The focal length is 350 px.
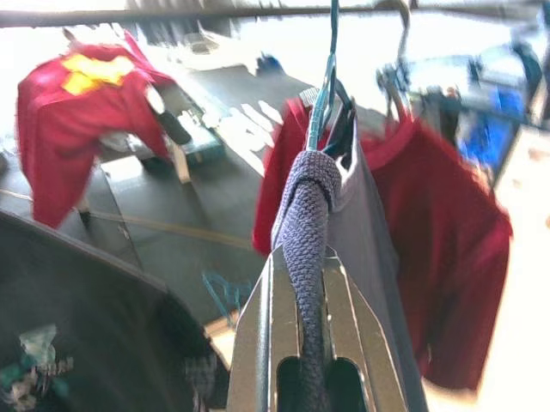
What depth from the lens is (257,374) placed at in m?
0.065

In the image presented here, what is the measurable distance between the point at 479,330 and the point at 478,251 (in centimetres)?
11.3

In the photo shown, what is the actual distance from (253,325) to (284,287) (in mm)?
11

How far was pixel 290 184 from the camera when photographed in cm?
10.7

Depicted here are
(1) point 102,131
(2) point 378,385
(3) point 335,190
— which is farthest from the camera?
(1) point 102,131

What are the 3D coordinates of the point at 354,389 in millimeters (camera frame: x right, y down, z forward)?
(15, 36, 66)

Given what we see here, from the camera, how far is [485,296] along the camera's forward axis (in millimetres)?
407

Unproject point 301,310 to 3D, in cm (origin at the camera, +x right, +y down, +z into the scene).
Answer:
(0.5, 2.4, 7.7)

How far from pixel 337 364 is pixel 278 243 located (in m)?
0.035

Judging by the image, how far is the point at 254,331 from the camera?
7.2 centimetres

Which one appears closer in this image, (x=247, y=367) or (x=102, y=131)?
(x=247, y=367)

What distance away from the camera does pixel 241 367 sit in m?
0.066

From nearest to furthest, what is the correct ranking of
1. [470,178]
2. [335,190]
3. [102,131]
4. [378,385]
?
[378,385], [335,190], [470,178], [102,131]

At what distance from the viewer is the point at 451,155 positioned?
0.374 m

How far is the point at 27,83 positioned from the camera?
1297 mm

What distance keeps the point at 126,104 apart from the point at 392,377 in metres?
1.355

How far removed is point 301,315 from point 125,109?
1335 millimetres

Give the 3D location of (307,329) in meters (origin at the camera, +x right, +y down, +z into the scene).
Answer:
(0.007, 0.027, 0.075)

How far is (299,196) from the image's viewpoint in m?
0.099

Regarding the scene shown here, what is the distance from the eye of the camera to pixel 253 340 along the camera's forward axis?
71 millimetres

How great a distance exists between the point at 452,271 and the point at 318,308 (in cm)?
40.5

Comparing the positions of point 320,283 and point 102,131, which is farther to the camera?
point 102,131

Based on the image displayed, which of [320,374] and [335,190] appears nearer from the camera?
[320,374]
